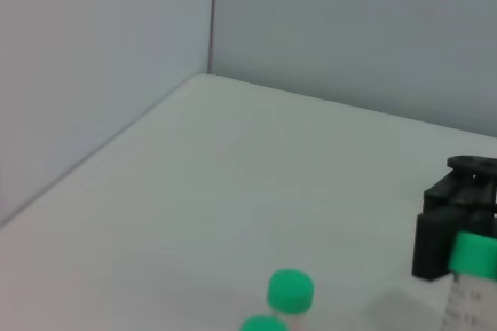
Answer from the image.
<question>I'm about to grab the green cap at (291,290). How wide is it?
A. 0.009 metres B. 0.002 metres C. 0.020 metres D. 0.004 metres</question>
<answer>C</answer>
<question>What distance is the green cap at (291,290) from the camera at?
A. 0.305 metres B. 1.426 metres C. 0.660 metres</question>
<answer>A</answer>
